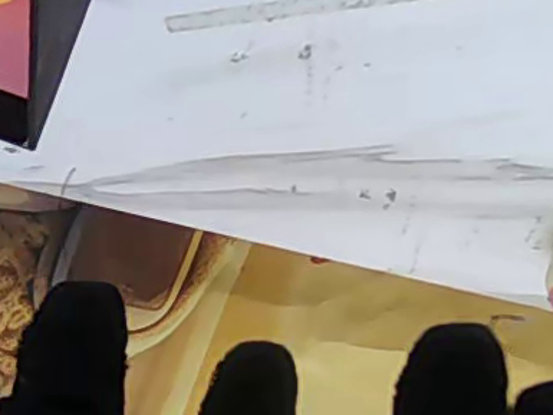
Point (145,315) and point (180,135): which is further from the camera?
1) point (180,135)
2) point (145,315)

2

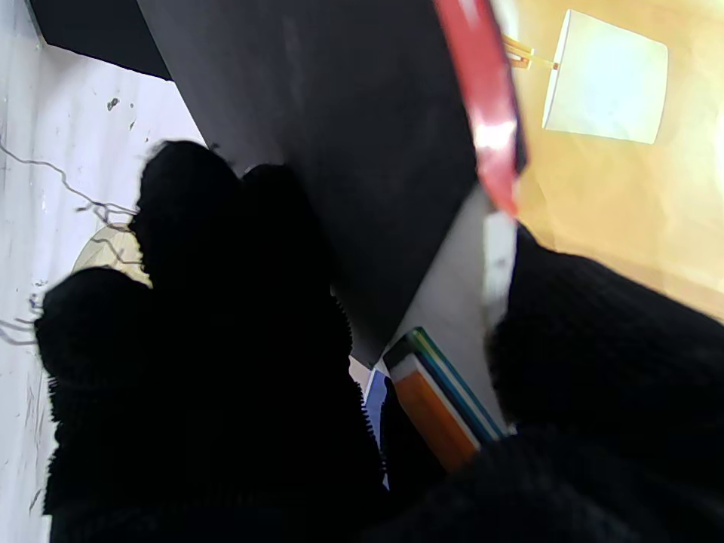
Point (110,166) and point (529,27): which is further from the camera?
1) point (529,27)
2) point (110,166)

1

